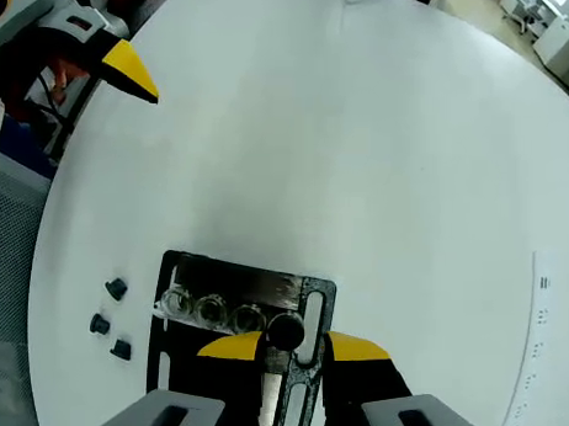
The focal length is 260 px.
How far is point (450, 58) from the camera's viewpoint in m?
0.28

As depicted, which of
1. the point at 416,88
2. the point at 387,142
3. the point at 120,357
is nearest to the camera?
the point at 120,357

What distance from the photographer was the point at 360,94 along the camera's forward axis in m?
0.25

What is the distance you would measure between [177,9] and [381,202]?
0.41m

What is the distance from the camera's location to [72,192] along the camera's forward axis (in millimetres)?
208

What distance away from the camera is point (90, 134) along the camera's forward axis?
0.23 metres

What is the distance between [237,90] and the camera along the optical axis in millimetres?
242

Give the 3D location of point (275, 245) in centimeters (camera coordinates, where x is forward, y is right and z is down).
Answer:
(20.1, -0.7, 2.5)

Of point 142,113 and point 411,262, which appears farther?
point 142,113

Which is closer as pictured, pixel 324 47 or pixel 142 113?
pixel 142 113

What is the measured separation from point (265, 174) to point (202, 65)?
159mm

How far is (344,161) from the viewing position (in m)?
0.22

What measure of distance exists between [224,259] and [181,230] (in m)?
0.04

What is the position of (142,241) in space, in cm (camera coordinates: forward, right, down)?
(19.8, -12.1, 2.5)

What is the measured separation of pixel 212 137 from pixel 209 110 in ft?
0.11

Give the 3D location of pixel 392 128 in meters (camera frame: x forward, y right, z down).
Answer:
(0.235, 0.107, -0.084)

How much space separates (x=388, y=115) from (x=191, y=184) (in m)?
0.20

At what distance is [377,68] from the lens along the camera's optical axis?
0.851ft

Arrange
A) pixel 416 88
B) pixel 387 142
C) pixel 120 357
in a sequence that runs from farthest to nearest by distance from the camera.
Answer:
pixel 416 88 → pixel 387 142 → pixel 120 357

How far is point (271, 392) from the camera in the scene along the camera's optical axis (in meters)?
0.15

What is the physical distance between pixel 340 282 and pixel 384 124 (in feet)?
0.52

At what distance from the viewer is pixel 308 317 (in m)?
0.18

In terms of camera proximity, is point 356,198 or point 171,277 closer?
point 171,277
